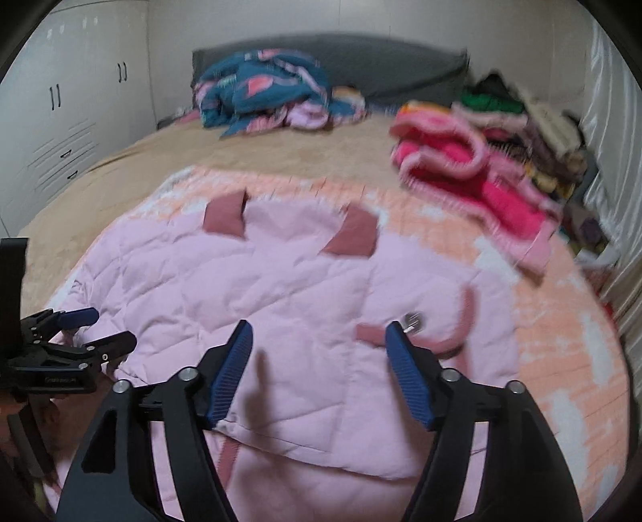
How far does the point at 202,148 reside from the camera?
0.751m

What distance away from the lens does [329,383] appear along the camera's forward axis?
14.0 centimetres

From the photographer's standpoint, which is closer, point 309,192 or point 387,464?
point 387,464

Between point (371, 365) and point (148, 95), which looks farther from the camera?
point (148, 95)

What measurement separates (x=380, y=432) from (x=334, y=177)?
1.637 ft

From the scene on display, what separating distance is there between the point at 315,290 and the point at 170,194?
46.5 centimetres

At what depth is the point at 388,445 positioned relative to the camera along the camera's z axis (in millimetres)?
110

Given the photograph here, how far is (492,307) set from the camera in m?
0.193

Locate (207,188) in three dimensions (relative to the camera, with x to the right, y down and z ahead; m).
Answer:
(-0.242, -0.164, 0.475)

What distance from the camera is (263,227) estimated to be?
32.2 centimetres

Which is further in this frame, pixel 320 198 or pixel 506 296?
pixel 320 198

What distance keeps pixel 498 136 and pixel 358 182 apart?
3.745 feet

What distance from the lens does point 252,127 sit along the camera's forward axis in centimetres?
83.7

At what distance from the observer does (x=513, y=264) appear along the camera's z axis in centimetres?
31.9

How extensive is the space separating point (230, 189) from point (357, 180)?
0.273 metres

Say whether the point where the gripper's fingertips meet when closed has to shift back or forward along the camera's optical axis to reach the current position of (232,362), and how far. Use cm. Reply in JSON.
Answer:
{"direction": "back", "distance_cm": 4.2}

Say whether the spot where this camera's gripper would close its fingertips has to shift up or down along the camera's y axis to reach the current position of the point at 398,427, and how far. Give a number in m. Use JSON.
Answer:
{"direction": "down", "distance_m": 0.061}

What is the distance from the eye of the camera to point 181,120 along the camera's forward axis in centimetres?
133.8

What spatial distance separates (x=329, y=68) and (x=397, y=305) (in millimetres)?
1825

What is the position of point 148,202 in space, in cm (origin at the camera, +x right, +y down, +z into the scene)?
(-38.3, -13.8, 44.1)

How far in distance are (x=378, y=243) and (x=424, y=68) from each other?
172.6cm

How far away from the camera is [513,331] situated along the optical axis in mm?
175

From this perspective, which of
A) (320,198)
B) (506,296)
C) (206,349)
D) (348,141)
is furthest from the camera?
(348,141)

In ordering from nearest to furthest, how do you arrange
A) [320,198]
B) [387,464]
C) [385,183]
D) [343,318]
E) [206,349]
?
[387,464] → [206,349] → [343,318] → [320,198] → [385,183]

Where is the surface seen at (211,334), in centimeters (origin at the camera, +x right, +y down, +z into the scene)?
(-7.4, 4.8, 15.2)

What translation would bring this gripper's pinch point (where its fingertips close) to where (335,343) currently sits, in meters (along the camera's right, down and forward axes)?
(0.009, 0.017, 0.030)

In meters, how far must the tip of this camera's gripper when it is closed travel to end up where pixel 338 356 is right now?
0.037
